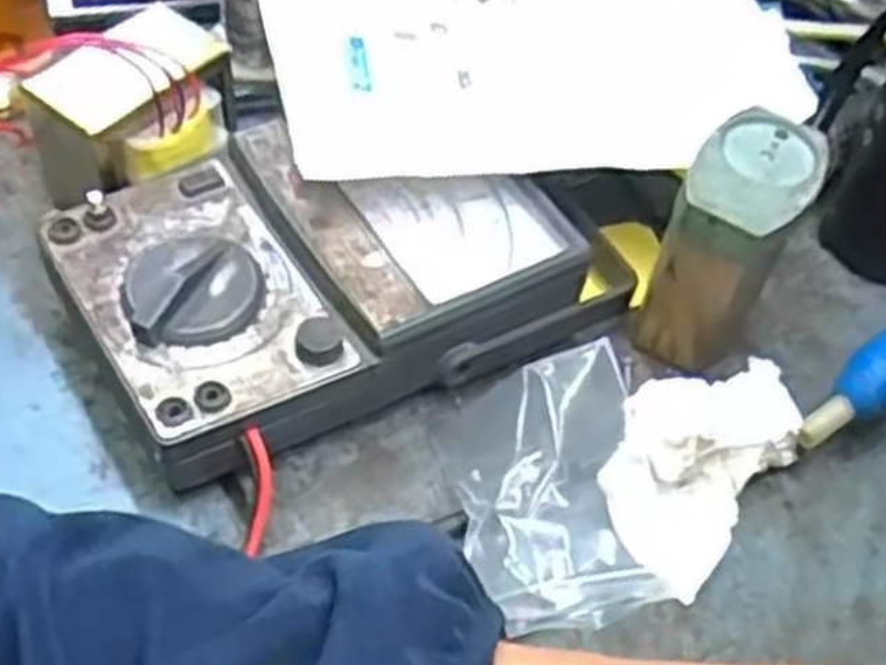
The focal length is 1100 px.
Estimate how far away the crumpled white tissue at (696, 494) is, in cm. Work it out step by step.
Edges: (769, 360), (628, 554)
True size ≈ 8.2 cm
Apparent size = sqrt((769 - 628)^2 + (554 - 360)^2) = 240 px
Distance = focal length * true size / apparent size = 1100 * 8.2 / 240 = 37.6 cm
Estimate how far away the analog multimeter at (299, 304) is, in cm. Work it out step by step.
Edges: (125, 414), (599, 229)
True size ≈ 18.4 cm
Apparent size = sqrt((599 - 125)^2 + (414 - 229)^2) = 509 px
Distance = focal length * true size / apparent size = 1100 * 18.4 / 509 = 39.8 cm
